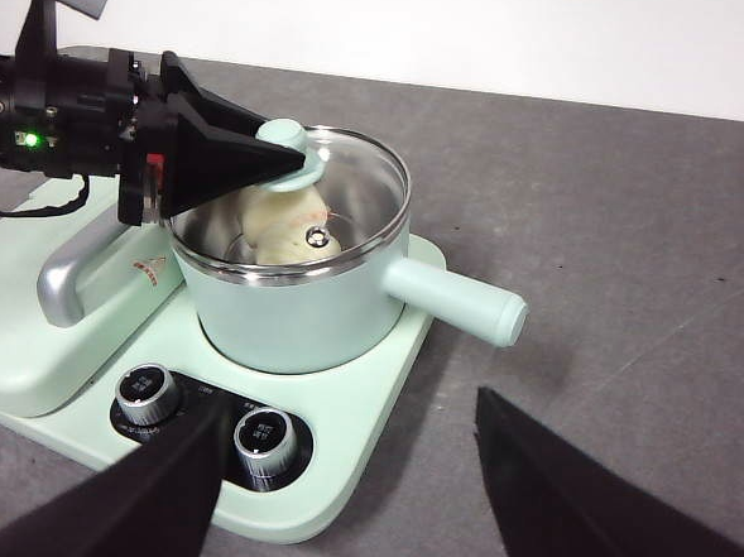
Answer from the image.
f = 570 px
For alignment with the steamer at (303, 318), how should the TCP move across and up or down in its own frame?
2.8 centimetres left, 7.4 centimetres down.
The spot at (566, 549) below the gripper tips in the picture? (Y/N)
Y.
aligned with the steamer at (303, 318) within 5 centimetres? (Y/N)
N.
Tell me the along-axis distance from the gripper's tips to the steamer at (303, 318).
19.7 centimetres.
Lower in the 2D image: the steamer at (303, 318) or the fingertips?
The fingertips.
